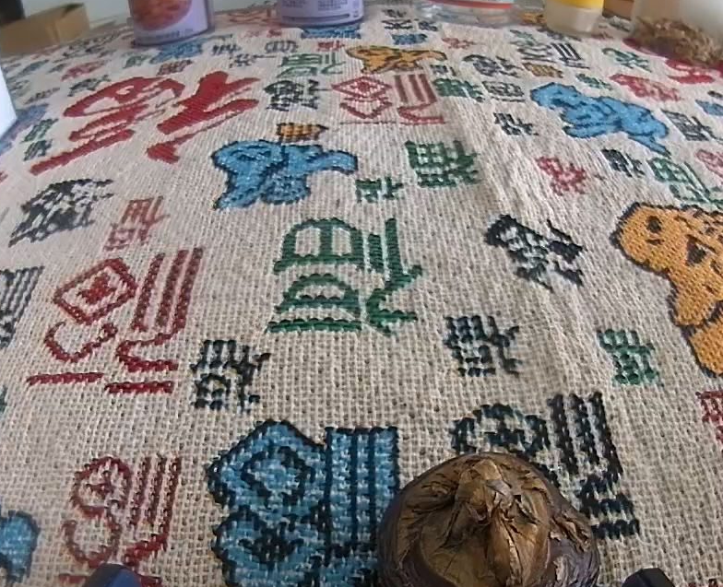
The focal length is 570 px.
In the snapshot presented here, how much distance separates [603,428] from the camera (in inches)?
5.11

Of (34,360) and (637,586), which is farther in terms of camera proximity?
(34,360)

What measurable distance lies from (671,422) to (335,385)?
0.293 ft

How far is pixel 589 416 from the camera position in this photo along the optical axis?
0.434 ft

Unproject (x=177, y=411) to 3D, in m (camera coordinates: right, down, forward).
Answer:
(-0.047, 0.029, 0.138)

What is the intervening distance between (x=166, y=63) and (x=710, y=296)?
343mm

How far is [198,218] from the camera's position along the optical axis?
0.203 m

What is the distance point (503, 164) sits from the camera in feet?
0.731

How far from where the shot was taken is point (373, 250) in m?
0.183

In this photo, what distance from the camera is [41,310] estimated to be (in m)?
0.170

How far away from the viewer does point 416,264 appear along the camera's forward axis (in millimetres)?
178

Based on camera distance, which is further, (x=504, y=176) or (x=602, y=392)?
(x=504, y=176)

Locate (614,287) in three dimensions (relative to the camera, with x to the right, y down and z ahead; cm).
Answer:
(8.1, -0.4, 17.1)

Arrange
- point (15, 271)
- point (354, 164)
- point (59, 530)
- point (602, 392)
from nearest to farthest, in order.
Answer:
point (59, 530)
point (602, 392)
point (15, 271)
point (354, 164)

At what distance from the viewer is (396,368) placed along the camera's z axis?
0.147 metres

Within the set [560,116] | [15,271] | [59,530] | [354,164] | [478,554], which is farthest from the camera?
[560,116]

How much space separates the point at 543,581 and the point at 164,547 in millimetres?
80

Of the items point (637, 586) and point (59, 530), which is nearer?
point (637, 586)

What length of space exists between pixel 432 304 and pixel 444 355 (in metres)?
0.020

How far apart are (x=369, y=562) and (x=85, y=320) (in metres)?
0.117

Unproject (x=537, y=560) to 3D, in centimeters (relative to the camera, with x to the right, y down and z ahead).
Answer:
(2.9, 4.3, 8.4)

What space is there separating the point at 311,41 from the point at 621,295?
28.0cm

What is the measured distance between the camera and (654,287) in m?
0.171
